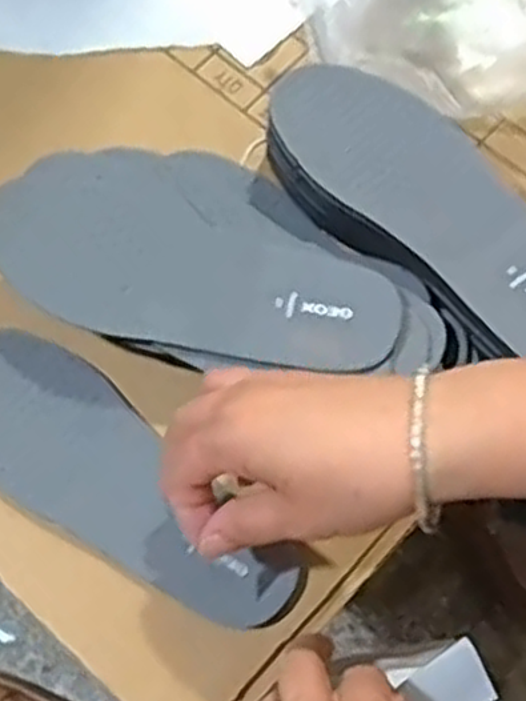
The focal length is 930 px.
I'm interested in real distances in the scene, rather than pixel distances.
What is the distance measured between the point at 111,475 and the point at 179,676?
0.326 feet

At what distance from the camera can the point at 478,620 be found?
3.251 ft

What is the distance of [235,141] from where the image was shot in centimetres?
51.8

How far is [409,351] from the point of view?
432 millimetres

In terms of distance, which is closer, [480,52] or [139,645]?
[139,645]

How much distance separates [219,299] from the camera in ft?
1.439

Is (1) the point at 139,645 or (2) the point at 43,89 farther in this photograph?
(2) the point at 43,89

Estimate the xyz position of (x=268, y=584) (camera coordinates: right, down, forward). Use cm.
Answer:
(0.2, 10.9, 42.2)

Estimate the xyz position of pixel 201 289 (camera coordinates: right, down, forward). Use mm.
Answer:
(-29, -28, 441)

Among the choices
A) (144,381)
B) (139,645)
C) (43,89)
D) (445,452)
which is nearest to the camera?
(445,452)

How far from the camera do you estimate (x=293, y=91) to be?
1.549 ft

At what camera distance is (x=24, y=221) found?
1.464 feet

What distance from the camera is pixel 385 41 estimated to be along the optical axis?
1.749ft

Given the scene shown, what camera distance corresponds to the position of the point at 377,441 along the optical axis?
0.319 meters

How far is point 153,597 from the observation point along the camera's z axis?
0.424 meters

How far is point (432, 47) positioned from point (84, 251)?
0.759ft

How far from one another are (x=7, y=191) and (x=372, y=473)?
0.794 ft

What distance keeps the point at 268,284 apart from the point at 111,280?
0.074 metres

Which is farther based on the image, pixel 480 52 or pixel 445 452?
pixel 480 52

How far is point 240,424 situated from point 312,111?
0.654 ft

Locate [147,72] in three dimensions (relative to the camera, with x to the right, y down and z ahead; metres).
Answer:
(-0.065, -0.154, 0.532)

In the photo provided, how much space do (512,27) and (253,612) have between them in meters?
0.320

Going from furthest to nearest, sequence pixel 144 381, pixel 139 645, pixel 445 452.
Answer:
1. pixel 144 381
2. pixel 139 645
3. pixel 445 452
